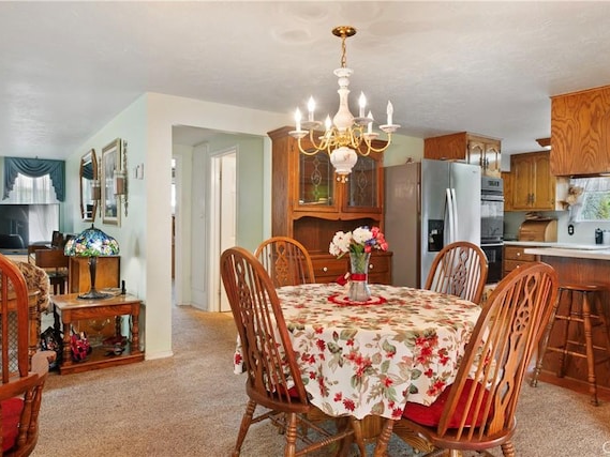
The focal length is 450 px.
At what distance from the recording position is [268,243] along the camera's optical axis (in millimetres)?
2898

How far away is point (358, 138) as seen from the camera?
8.88 ft

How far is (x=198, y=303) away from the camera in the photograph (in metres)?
5.58

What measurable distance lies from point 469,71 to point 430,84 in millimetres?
346

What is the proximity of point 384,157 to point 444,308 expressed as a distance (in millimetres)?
3305

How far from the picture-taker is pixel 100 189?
5093mm

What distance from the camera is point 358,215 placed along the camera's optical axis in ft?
14.5

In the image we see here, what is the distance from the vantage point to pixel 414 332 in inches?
63.1

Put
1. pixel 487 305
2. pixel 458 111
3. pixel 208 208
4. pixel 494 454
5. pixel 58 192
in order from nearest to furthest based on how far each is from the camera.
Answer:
pixel 487 305, pixel 494 454, pixel 458 111, pixel 208 208, pixel 58 192

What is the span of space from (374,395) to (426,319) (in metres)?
0.38

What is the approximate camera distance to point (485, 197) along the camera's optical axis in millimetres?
5111

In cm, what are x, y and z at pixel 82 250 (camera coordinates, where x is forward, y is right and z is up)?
(354, -172, -17)

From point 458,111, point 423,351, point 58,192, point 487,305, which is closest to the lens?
point 487,305

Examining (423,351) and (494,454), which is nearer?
(423,351)

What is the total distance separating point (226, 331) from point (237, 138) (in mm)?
2061

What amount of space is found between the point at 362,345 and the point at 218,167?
13.5ft

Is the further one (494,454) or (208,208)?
(208,208)

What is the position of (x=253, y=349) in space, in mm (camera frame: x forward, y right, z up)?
(1772, -201, -475)

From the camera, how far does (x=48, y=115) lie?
4638mm

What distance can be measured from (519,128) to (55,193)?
779 centimetres

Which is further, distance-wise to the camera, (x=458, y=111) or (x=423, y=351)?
(x=458, y=111)

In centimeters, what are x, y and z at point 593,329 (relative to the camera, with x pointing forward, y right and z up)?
(296, 193, -68)

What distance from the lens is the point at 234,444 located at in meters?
2.21
